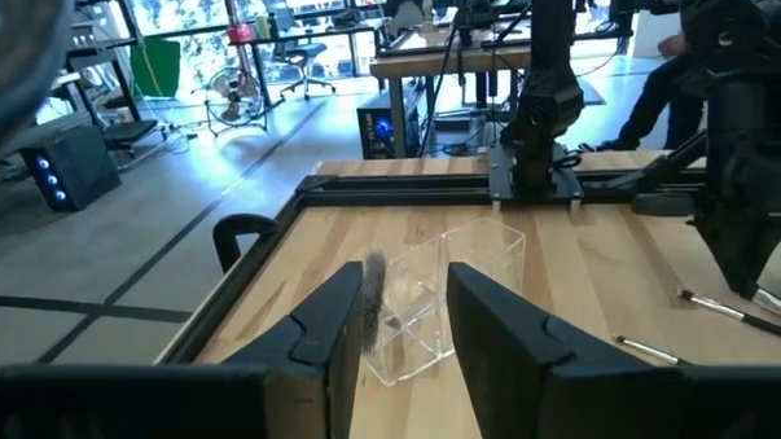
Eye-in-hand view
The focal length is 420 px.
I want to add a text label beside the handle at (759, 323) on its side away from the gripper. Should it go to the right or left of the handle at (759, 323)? right
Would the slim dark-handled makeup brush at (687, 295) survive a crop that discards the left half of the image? yes
